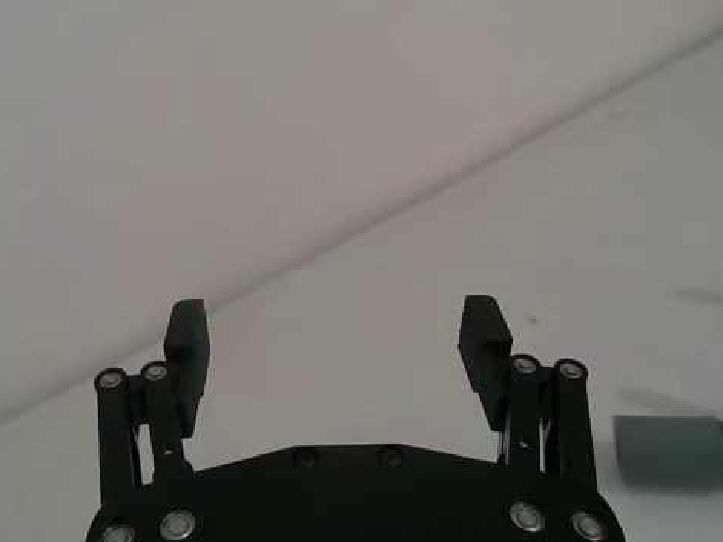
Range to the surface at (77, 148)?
Around 30.4 centimetres.
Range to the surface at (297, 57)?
Around 35.7 centimetres.
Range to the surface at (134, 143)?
Around 32.1 centimetres.
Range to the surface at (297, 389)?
Around 30.8 centimetres.
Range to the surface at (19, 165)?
Around 29.0 centimetres.
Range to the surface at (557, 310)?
Around 34.1 centimetres.
